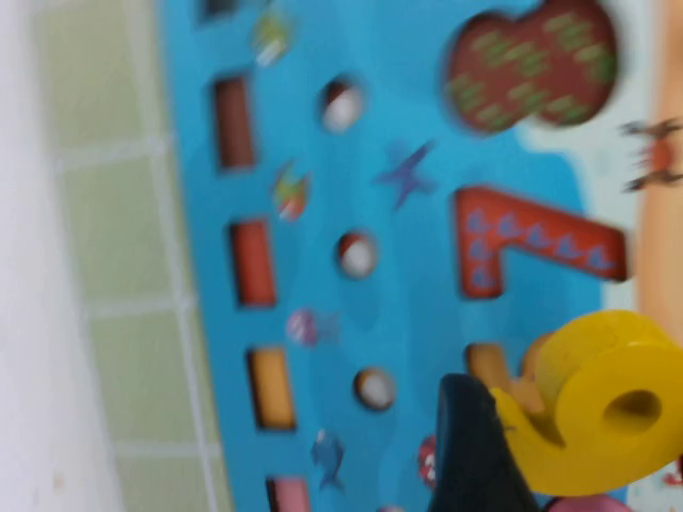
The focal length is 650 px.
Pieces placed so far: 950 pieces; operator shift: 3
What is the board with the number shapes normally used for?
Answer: Helping children learn numbers
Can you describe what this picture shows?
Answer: A dark gripper holds a yellow piece over a colourful board with number shapes and sea creature pictures.
Which of these two is further from the camera: the spot at pixel (x=105, y=21), the board at pixel (x=406, y=267)?
Answer: spot at pixel (x=105, y=21)
how far is it the spot at pixel (x=487, y=286) to the spot at pixel (x=514, y=245)
(Unit: inches)
Answer: 0.5
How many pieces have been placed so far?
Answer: 950 pieces
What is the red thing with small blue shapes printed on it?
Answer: A number seven
